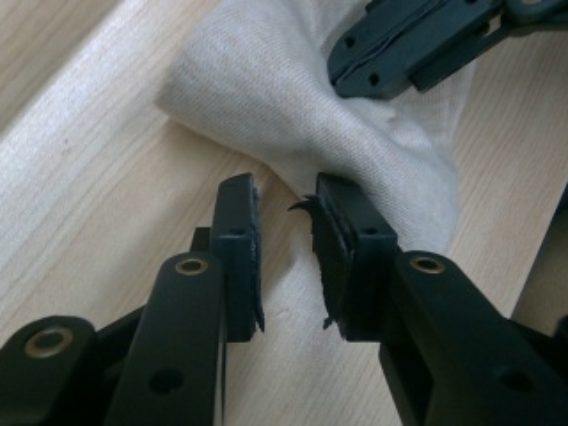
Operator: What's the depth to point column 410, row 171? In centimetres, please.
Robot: 8.9 cm
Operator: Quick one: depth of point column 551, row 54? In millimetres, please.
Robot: 166 mm
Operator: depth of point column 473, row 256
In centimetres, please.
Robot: 14.1 cm
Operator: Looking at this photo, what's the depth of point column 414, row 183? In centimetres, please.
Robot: 8.9 cm
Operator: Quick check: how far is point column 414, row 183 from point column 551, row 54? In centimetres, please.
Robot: 12.6 cm
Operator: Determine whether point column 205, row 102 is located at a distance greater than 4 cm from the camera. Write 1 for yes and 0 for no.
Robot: 1
